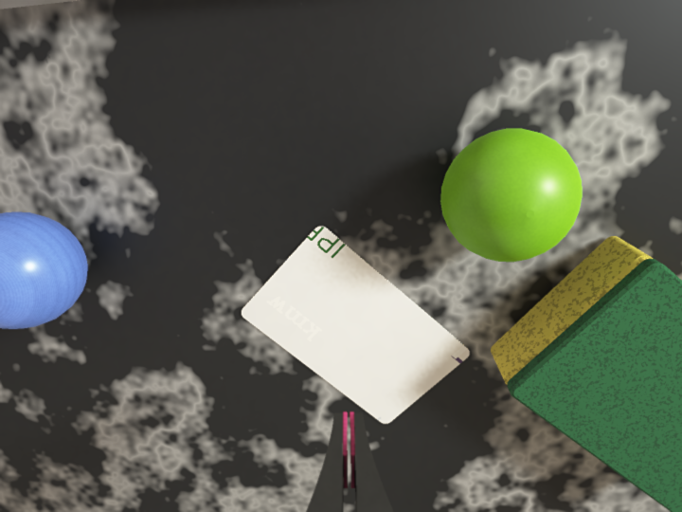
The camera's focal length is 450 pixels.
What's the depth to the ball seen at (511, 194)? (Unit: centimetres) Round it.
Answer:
13cm
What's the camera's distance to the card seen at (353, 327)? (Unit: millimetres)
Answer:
190mm
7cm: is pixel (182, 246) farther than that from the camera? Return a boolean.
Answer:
true
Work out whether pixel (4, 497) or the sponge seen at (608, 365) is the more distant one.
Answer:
pixel (4, 497)
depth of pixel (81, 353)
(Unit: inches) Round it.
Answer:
8in
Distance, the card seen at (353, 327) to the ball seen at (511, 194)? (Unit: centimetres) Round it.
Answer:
9cm
